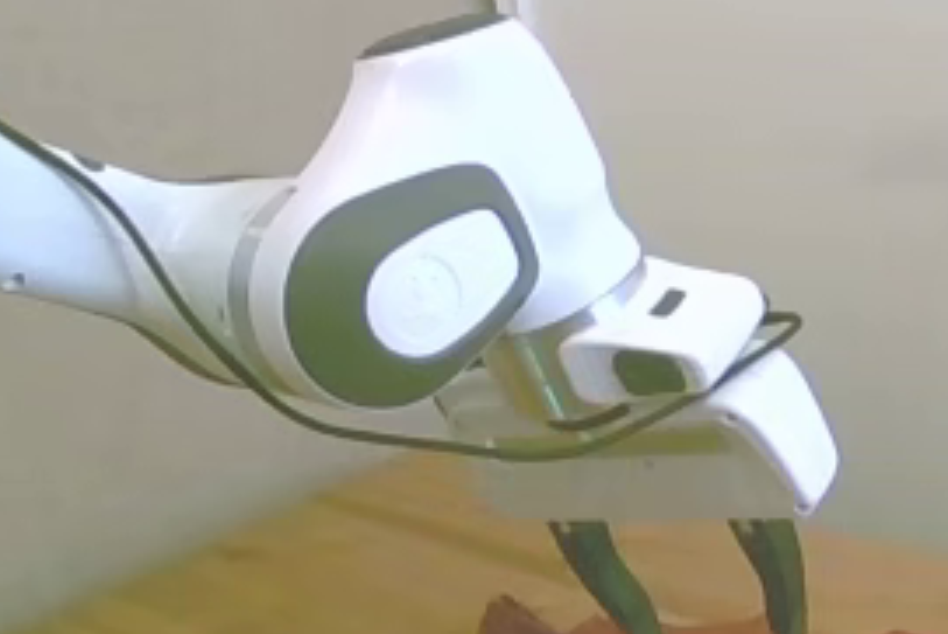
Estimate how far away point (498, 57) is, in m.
0.56
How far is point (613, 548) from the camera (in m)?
0.71
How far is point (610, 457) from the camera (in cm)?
64.9
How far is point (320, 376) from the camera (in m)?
0.52
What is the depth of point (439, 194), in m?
0.53
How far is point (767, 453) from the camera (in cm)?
59.6
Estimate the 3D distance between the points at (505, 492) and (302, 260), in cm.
22.7
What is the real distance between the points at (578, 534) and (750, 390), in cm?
16.0
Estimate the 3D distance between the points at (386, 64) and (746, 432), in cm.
21.4
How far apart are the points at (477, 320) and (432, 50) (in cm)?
10.8
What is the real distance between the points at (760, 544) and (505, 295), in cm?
18.5
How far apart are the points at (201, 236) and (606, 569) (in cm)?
26.7
